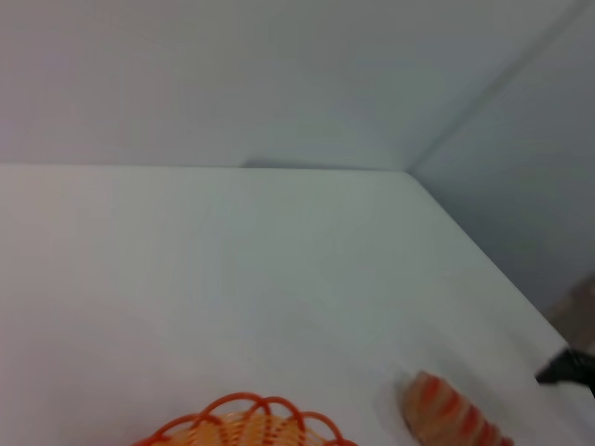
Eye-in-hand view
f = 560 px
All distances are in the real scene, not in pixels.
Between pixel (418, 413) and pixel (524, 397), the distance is 21.5 centimeters.
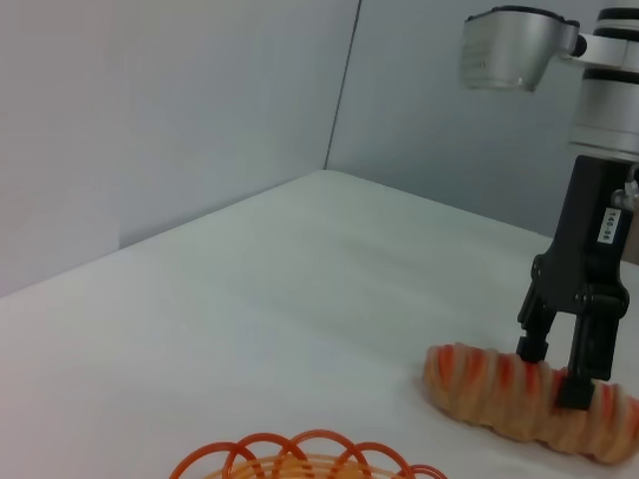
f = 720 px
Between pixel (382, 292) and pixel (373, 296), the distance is 1.3 centimeters.
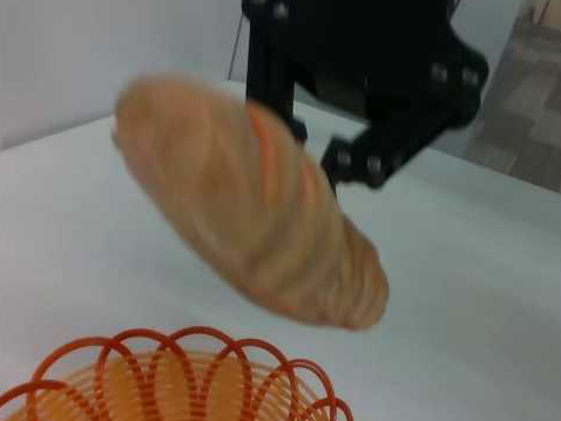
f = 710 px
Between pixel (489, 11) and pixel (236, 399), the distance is 73.5 centimeters.
